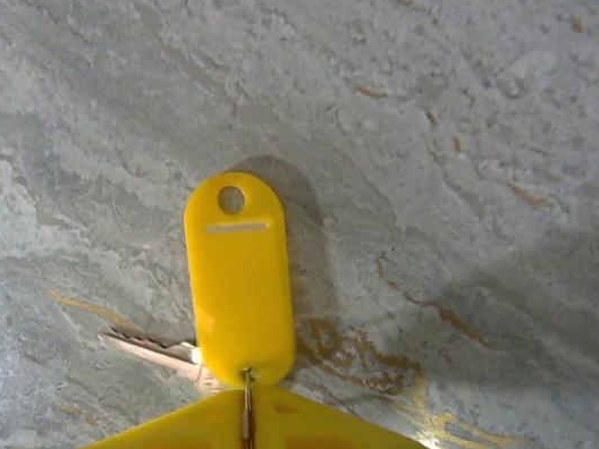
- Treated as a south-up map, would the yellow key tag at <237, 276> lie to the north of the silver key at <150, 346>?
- no
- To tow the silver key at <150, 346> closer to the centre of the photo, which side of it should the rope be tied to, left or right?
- right
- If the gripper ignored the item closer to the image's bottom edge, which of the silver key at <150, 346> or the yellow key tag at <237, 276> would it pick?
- the yellow key tag
